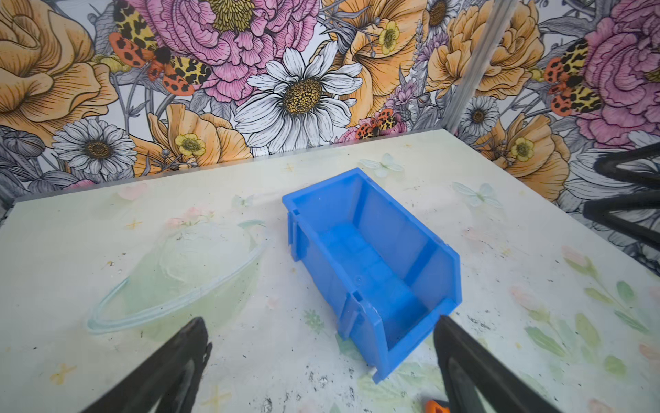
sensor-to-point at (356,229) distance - 45.8 cm
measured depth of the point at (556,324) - 36.4 cm
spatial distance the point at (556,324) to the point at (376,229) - 30.7 cm
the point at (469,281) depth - 40.4 cm
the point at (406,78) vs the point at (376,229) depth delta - 26.1 cm
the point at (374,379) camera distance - 26.8 cm
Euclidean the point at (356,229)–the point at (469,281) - 21.1 cm
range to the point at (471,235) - 47.7 cm
